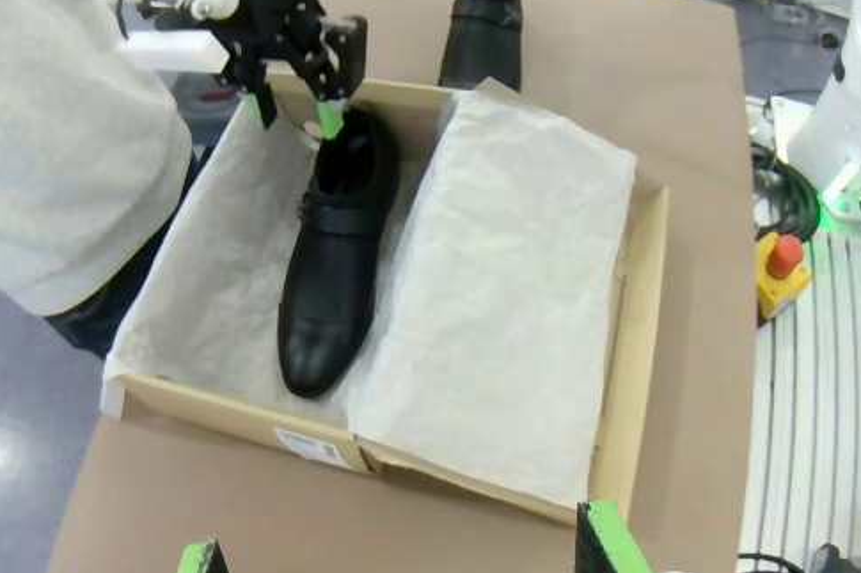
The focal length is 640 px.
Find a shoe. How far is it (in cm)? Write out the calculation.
Location: (329, 286)
Edge pixels: (307, 396), (369, 113)
Apparent size = sqrt((369 - 307)^2 + (396 - 113)^2) = 290 px
True size: about 28.0 cm
Depth = focal length * true size / apparent size = 640 * 28.0 / 290 = 61.8 cm
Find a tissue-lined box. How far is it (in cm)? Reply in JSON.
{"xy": [196, 348], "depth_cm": 60.3}
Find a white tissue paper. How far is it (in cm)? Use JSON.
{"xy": [483, 384], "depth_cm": 49.2}
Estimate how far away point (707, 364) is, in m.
0.558
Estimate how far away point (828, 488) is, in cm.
58.9
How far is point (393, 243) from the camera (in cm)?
62.7
